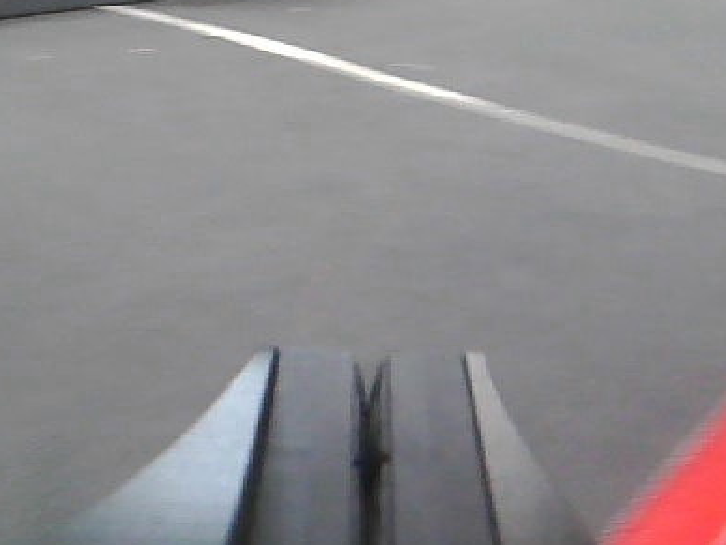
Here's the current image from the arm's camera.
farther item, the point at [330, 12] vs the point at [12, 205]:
point at [330, 12]
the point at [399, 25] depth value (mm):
1062
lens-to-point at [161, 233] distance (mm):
518
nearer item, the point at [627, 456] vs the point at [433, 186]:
point at [627, 456]
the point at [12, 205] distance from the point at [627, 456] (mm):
379
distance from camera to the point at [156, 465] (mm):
100
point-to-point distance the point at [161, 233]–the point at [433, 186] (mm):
184
